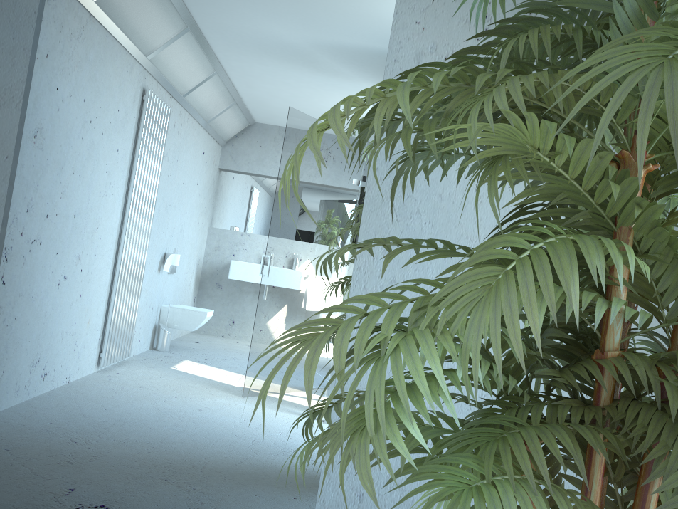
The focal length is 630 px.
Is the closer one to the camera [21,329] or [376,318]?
[376,318]

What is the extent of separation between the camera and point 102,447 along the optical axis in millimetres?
1942

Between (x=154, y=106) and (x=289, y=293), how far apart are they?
2.37 feet

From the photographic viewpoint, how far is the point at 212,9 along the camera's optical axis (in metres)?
1.97

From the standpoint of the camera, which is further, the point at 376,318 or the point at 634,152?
the point at 634,152

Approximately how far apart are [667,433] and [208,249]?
1.48 meters

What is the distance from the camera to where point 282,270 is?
1.95 metres

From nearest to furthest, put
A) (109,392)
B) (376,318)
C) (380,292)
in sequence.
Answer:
1. (376,318)
2. (380,292)
3. (109,392)

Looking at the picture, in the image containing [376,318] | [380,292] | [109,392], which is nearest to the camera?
[376,318]

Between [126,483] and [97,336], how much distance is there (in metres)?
0.46

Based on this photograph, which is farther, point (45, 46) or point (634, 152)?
point (45, 46)

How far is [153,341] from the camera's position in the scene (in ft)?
6.39

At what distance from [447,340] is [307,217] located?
1314 millimetres

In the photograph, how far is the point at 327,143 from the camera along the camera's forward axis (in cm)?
196

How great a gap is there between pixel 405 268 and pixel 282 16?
873 mm

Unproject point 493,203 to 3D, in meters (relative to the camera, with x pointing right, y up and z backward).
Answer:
(0.19, 0.06, -0.79)

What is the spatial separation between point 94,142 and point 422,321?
5.14 ft

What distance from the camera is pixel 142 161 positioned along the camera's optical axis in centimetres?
196

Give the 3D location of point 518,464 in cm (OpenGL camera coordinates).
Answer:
(22, -25, -76)

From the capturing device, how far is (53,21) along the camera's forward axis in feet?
6.48

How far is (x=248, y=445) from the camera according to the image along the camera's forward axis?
1.94 metres

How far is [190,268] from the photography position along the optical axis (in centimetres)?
195

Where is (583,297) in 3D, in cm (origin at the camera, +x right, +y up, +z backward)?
(29, -5, -76)
